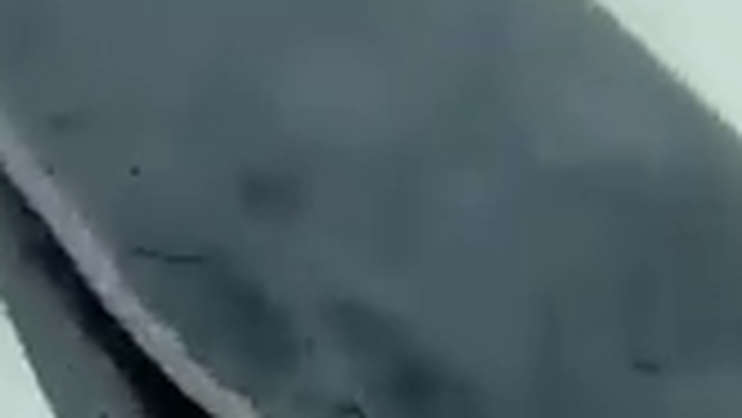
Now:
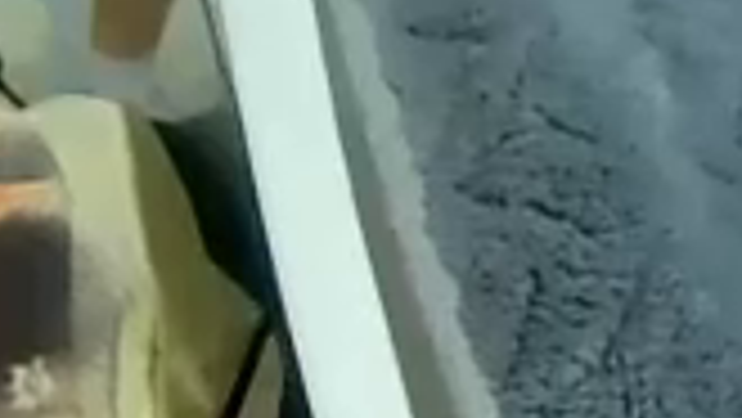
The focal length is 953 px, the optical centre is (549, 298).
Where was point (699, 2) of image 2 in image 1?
[51, 192]
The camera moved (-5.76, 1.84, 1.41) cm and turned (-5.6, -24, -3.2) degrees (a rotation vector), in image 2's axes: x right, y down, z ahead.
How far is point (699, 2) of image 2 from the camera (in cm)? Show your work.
In image 1: (51, 192)
Lens distortion: too large to triangulate
Estimated depth ~ 20.8 cm
